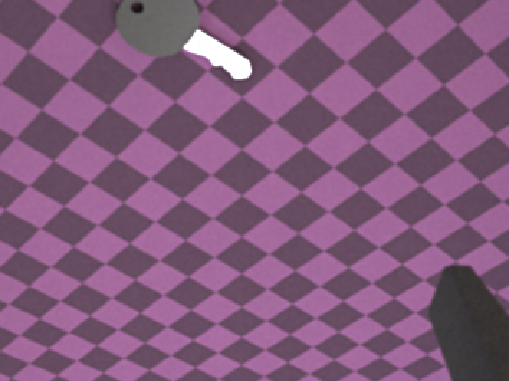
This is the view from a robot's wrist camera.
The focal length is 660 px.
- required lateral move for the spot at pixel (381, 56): Right.
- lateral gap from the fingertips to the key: 0.3cm to the left.
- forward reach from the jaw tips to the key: 9.7cm.
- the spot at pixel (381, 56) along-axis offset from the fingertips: 10.2cm.
